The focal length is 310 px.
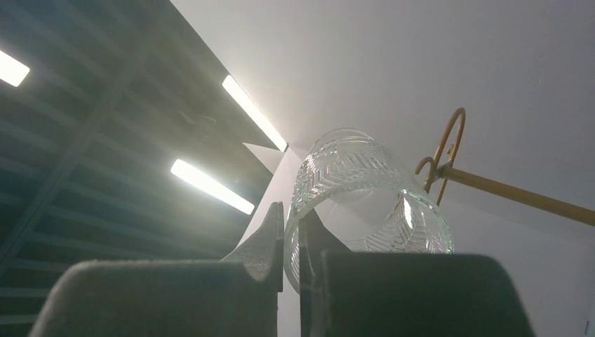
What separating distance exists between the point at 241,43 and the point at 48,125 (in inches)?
59.47

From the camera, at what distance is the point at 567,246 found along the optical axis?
0.764 meters

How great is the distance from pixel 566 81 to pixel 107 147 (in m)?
2.130

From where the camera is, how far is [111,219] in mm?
2037

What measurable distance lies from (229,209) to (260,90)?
2289mm

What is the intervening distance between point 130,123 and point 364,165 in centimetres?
214.3

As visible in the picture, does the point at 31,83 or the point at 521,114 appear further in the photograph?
the point at 31,83

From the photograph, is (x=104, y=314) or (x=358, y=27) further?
(x=358, y=27)

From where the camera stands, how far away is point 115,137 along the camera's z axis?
188.9cm

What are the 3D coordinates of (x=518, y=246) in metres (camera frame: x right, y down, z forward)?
(0.587, 0.198, 0.802)

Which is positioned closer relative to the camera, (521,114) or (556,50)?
(556,50)

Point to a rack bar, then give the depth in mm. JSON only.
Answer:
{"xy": [505, 190], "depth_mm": 229}

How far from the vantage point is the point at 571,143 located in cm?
44.6

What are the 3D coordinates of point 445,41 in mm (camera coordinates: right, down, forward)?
(192, -170, 394)

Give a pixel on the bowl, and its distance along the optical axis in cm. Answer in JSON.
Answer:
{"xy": [365, 185], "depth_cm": 11.9}

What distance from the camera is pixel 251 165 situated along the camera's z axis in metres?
3.084

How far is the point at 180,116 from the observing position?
2238mm

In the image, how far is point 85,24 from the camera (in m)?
1.616

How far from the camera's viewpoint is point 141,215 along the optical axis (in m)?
2.213
